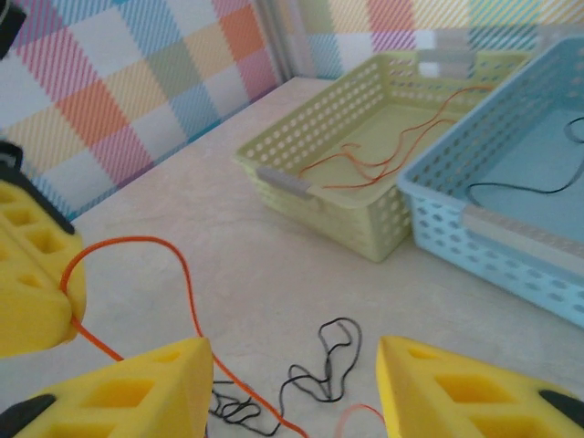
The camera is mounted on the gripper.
Does the blue basket @ 496,255 appear on the left or right relative to the tool tip?
=> That's right.
In the direction the fingers point, how far is the blue basket @ 496,255 ahead of the jaws?
=> Something like 152 millimetres.
